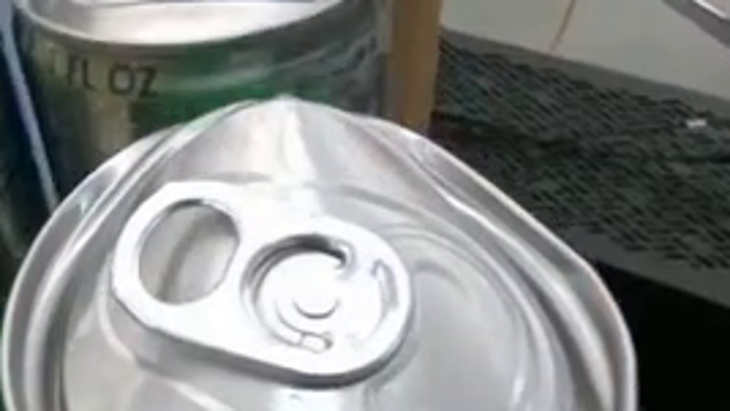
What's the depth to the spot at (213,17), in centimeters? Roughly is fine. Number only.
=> 11
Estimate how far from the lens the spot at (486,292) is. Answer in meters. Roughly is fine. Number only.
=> 0.08
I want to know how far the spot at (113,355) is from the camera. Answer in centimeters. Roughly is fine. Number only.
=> 7
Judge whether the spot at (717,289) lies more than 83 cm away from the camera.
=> No.
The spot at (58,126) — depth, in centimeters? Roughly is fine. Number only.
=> 11
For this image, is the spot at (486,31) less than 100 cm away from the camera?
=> No.
